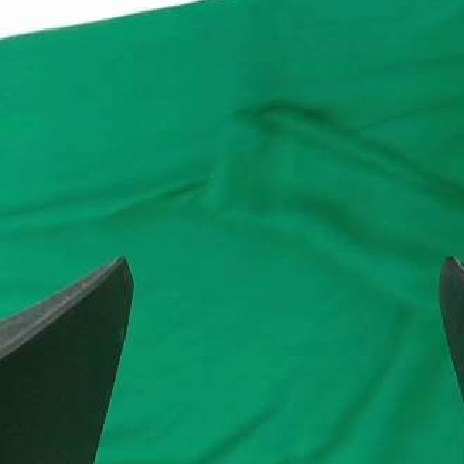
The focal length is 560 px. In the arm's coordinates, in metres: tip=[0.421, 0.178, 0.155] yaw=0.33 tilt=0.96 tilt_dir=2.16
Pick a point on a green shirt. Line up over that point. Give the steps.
Green shirt: pixel (266, 142)
Spot straight below the gripper: (382, 253)
Error right in the image ≈ -0.061 m
Error up in the image ≈ 0.060 m
Image right, in the arm's axes = (cos(yaw), sin(yaw)) = (cos(0.33), sin(0.33)) = (0.946, 0.324)
Image up, in the arm's axes = (-sin(yaw), cos(yaw)) = (-0.324, 0.946)
Move = error right × image right + error up × image up = -0.061 × (0.946, 0.324) + 0.060 × (-0.324, 0.946) = (-0.077, 0.037) m
Goal = tip + move = (0.421, 0.178) + (-0.077, 0.037) = (0.344, 0.215) m
Distance to move = √((-0.077)² + 0.037²) = 0.085 m
Lined up before the move (within 0.02 m)? 0.085 ≥ 0.02, so no
